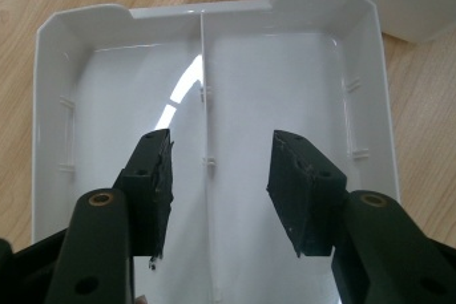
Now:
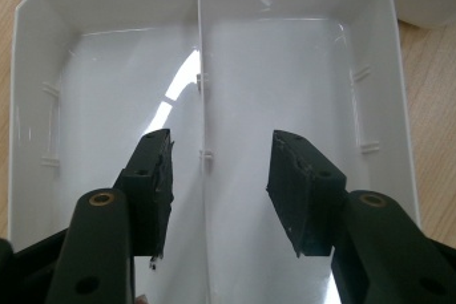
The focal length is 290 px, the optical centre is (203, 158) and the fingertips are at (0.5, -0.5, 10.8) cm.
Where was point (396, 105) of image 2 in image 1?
[385, 115]
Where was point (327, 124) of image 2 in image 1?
[322, 130]
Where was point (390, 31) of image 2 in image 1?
[375, 43]
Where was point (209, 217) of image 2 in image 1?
[212, 219]
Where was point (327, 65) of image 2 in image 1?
[321, 77]
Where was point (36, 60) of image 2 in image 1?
[53, 75]
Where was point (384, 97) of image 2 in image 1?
[374, 107]
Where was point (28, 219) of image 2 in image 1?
[49, 220]
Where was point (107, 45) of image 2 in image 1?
[117, 60]
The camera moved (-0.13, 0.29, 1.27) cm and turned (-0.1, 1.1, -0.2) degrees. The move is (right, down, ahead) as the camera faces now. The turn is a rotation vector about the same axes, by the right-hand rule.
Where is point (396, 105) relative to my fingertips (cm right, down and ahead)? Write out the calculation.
In image 1: (385, 115)
Lens distortion: small
With the camera's turn undone = (385, 115) rotated by (0.1, -1.1, 0.2) degrees = (378, 116)
Shift in x = 378 - 396 = -18 px
Pixels from centre = 378 - 203 = 175 px
Depth = (focal length · move right - pixels from centre · move ahead) / shift = (290 · (-0.13) - 175 · 1.27) / (-18) = (-37.7 - 222.25) / (-18) = -259.95 / (-18) = 14.4 cm
Right of the camera = (x - centre x) · depth / focal length = (396 - 203) · 14.4 / 290 = 9.6 cm
Down from the camera = (y - centre y) · depth / focal length = (105 - 158) · 14.4 / 290 = -2.6 cm
Offset = (right, down, depth) - fingertips = (9.6, -2.6, 14.4) - (0.5, -0.5, 10.8) = (9.1, -2.1, 3.6) cm
Between the fingers? no
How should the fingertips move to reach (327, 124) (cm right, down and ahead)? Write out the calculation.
In image 1: (322, 130)
Lens distortion: small, but the point shifts too little to triangulate reliably
Estimated depth ≈ 15.1 cm
Right of the camera = (x - centre x) · depth / focal length = (327 - 203) · 15.1 / 290 = 6.5 cm
Down from the camera = (y - centre y) · depth / focal length = (124 - 158) · 15.1 / 290 = -1.8 cm
Offset = (right, down, depth) - fingertips = (6.5, -1.8, 15.1) - (0.5, -0.5, 10.8) = (6.0, -1.3, 4.3) cm
Between the fingers? no
